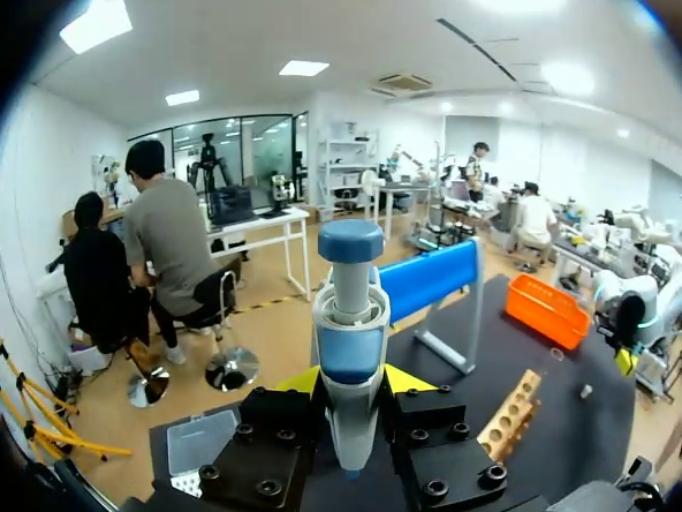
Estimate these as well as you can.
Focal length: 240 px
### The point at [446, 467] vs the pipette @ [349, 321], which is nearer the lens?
Between the point at [446, 467] and the pipette @ [349, 321], the lens is nearest to the point at [446, 467].

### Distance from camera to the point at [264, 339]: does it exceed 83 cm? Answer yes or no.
yes

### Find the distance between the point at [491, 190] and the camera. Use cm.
From where the picture was taken, the point at [491, 190] is about 405.3 cm away.

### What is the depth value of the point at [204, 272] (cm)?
The estimated depth of the point at [204, 272] from the camera is 107.1 cm.

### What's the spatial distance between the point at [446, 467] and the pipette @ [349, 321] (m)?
The 3D distance between the point at [446, 467] and the pipette @ [349, 321] comes to 0.057 m.

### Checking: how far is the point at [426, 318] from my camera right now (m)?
The distance between the lens and the point at [426, 318] is 0.508 m.

